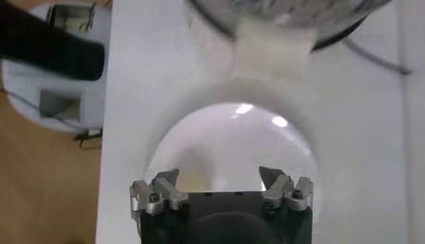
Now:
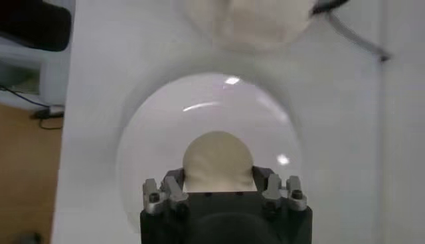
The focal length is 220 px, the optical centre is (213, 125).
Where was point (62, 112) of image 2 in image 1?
[98, 134]
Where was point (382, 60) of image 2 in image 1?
[403, 74]
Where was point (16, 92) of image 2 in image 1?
[62, 119]
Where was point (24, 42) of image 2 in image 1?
[68, 76]
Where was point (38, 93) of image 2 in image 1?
[79, 119]
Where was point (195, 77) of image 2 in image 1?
[216, 107]
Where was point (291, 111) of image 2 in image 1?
[309, 131]
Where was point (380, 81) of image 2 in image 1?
[403, 96]
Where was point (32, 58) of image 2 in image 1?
[74, 88]
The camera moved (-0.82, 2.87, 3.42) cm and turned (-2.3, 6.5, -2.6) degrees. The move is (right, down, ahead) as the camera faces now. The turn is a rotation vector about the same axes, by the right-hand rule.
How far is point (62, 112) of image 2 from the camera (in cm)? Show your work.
In image 1: (98, 134)
Lens distortion: small
Corrected for the turn = (98, 134) rotated by (2.3, -6.5, 2.6) degrees = (64, 119)
Shift in y = 119 − 112 = 7 px, too small to triangulate
Estimated depth ≈ 88.1 cm
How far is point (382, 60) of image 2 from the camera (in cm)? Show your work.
In image 1: (403, 74)
Lens distortion: small
Corrected for the turn = (403, 74) rotated by (2.3, -6.5, 2.6) degrees = (367, 77)
Shift in y = 77 − 60 = 17 px
Pixels from centre = 77 − 125 = -48 px
Depth = (focal length × move down − pixels from centre × move ahead) ÷ shift = (220 × 2.87 − (-48) × 3.42) ÷ 17 = (631.4 − (-164.16)) ÷ 17 = 795.56 ÷ 17 = 46.8 cm
